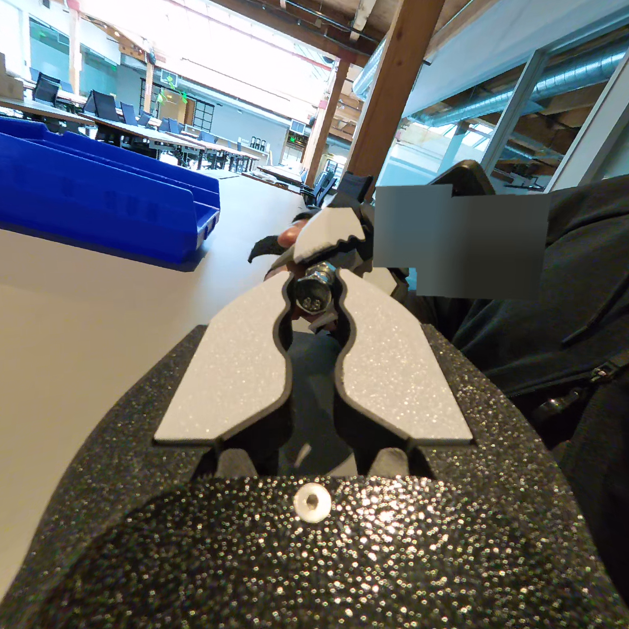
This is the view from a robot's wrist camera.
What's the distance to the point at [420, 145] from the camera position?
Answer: 4.69 meters
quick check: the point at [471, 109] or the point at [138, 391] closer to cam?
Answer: The point at [138, 391]
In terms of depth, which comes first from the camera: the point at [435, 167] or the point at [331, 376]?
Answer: The point at [331, 376]
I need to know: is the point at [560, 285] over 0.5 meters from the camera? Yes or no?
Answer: No
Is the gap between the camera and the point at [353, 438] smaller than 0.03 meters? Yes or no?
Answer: No
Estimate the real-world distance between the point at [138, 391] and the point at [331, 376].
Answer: 0.24 meters
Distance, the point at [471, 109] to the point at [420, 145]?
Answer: 1.00 meters
